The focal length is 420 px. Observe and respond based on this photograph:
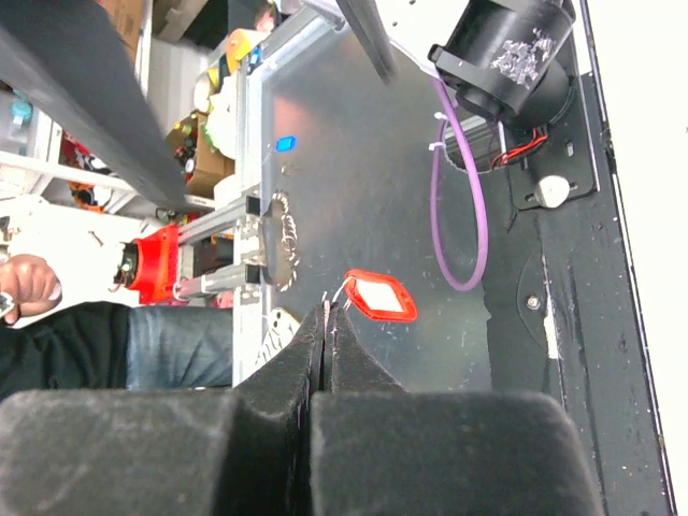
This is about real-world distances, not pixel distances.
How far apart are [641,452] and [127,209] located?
6.916 ft

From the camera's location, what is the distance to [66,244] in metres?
0.757

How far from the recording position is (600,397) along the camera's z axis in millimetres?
335

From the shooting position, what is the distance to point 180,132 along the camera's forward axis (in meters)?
2.033

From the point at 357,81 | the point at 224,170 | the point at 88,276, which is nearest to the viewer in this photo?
the point at 357,81

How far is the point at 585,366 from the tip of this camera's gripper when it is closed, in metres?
0.291

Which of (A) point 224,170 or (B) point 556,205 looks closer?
(B) point 556,205

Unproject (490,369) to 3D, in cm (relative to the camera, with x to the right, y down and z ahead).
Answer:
(13.7, 10.4, 40.1)

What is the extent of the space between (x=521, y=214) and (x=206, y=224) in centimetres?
58.5

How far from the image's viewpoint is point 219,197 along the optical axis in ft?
6.340

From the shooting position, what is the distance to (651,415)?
0.311 m

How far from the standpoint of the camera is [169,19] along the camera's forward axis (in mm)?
2237

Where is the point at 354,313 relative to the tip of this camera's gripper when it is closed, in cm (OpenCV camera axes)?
(1.5, 4.7, 38.6)

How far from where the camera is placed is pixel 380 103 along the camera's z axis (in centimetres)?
54.2

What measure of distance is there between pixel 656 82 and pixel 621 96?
0.024m

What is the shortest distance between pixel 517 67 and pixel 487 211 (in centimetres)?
16.1

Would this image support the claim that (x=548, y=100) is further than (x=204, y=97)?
No

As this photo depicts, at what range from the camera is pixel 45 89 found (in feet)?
0.297

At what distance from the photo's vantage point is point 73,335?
0.961 metres

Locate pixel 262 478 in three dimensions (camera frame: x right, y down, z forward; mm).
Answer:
(-10, 27, 51)

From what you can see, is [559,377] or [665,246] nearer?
[665,246]

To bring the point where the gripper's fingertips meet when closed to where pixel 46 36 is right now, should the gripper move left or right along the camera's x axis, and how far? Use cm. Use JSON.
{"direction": "left", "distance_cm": 6.0}

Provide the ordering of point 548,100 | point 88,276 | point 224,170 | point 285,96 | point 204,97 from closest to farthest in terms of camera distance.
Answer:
1. point 548,100
2. point 285,96
3. point 88,276
4. point 224,170
5. point 204,97

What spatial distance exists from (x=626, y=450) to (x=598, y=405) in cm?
3.5

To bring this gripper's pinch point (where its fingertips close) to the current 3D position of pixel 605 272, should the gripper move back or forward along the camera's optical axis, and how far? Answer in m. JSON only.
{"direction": "forward", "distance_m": 0.193}

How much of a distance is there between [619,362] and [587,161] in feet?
0.547

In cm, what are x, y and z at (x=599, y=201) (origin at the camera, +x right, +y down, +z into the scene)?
(21.2, -4.9, 35.1)
